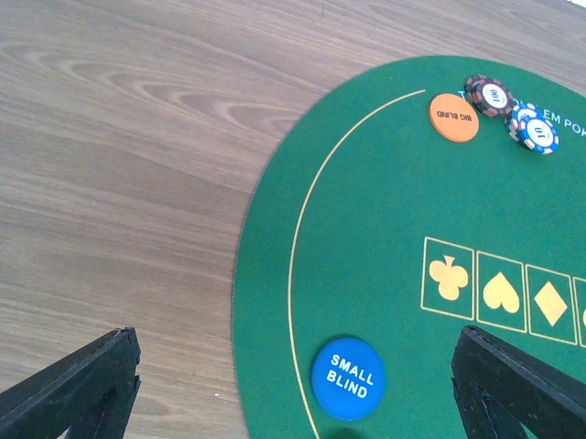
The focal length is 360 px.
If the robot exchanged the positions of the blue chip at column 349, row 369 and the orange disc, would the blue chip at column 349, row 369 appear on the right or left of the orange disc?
right
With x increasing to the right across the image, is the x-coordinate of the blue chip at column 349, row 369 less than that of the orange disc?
yes
